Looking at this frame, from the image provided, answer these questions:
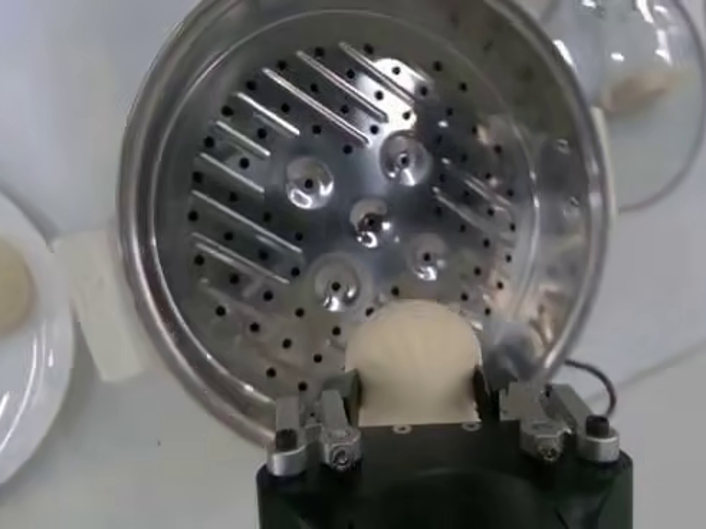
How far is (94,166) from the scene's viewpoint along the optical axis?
430 mm

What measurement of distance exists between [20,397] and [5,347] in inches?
1.74

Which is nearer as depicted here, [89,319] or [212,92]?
[89,319]

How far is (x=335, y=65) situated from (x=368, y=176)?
7.7 cm

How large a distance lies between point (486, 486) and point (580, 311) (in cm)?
22.1

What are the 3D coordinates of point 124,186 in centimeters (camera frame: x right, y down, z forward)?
(-11.0, -3.8, 24.0)

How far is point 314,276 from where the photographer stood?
0.333 meters

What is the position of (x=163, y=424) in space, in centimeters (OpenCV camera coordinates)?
(-18.0, 15.4, 46.6)

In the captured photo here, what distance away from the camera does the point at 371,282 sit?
0.345 metres

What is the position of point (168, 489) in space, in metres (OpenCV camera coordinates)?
(-0.178, 0.219, 0.473)

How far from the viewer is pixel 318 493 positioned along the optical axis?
0.437 feet

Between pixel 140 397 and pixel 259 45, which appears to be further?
pixel 140 397

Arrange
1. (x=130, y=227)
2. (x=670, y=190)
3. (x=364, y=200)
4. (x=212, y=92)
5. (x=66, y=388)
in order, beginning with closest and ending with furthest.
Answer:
(x=130, y=227)
(x=212, y=92)
(x=364, y=200)
(x=66, y=388)
(x=670, y=190)

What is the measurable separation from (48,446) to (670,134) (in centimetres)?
76.5

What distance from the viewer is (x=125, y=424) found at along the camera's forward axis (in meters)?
0.457

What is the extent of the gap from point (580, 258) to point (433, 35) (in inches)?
7.45

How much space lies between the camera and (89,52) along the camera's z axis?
0.420 m

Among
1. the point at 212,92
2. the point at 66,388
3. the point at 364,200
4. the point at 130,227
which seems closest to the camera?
the point at 130,227

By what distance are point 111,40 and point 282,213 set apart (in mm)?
242

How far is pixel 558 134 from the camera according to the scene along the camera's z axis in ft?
1.082

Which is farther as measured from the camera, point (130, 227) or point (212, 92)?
point (212, 92)

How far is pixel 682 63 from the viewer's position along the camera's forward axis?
0.568 metres

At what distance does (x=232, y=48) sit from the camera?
0.294m
